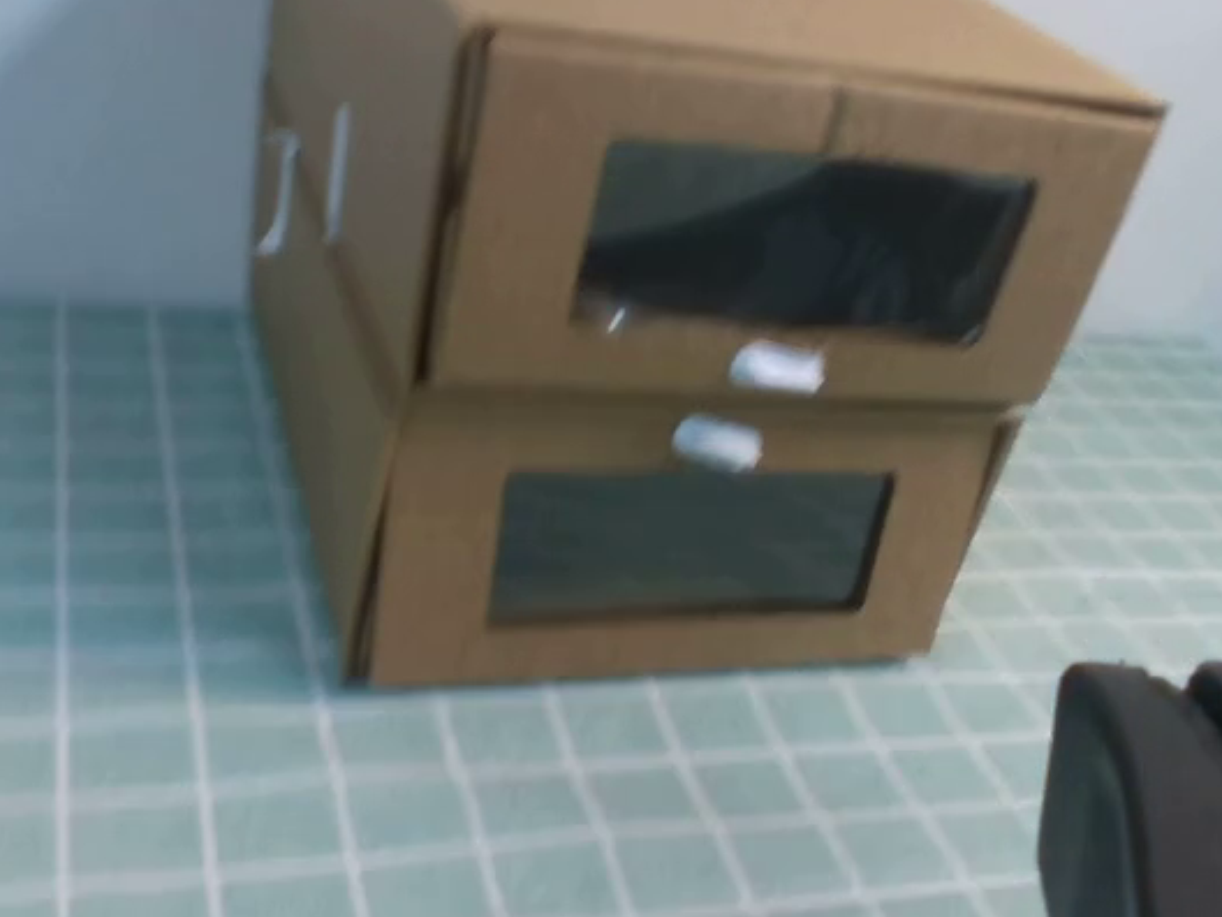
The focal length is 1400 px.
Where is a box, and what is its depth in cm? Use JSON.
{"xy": [630, 142], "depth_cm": 46.1}
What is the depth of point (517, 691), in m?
0.582
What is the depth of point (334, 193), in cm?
58.3
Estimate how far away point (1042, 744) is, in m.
0.633
